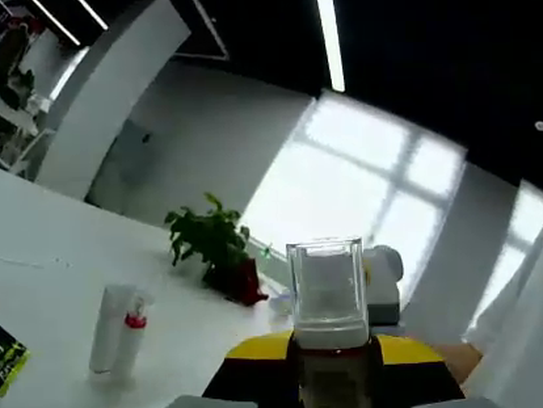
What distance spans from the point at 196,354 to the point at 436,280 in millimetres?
2252

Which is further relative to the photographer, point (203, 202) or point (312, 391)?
point (203, 202)

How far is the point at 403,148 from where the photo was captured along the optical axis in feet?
8.236

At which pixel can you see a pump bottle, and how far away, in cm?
(329, 341), 9.2 cm

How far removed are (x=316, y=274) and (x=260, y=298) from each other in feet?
3.727

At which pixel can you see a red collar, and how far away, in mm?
(135,322), 359 mm

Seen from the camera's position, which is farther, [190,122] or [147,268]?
[190,122]

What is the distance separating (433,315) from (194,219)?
84.20 inches

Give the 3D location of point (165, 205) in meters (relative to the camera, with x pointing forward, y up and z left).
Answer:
(3.039, -0.011, 1.224)

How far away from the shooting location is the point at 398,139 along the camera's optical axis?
2.550m

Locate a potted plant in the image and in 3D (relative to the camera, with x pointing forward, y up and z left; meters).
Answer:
[214, 247], at (1.077, -0.168, 0.229)

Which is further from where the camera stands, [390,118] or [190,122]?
[190,122]

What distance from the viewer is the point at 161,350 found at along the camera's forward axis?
0.511 metres

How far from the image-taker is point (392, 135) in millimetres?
2574

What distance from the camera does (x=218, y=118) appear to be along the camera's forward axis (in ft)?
10.380

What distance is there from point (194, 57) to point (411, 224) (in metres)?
3.675

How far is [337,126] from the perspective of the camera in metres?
2.781

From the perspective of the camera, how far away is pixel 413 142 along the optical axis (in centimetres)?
249.0

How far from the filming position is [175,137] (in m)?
3.257

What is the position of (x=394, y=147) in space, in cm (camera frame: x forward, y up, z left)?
(254.3, 57.7, -120.9)
